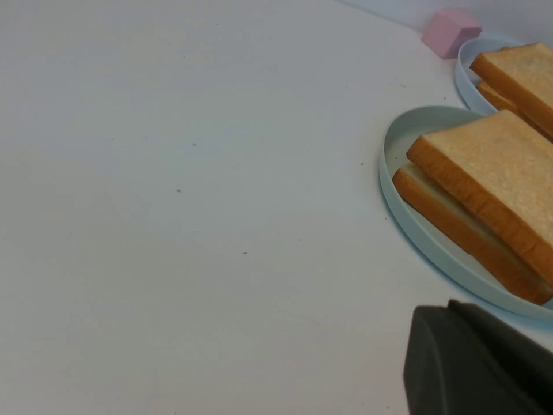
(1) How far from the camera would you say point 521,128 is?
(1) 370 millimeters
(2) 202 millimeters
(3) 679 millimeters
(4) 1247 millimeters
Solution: 1
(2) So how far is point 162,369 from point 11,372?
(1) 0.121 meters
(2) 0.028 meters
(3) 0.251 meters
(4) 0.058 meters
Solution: 4
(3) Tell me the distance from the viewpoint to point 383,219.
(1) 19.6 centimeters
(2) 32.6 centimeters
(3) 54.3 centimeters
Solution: 2
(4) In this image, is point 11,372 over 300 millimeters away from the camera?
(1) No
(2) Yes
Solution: 1
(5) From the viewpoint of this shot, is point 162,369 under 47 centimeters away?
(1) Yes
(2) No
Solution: 1
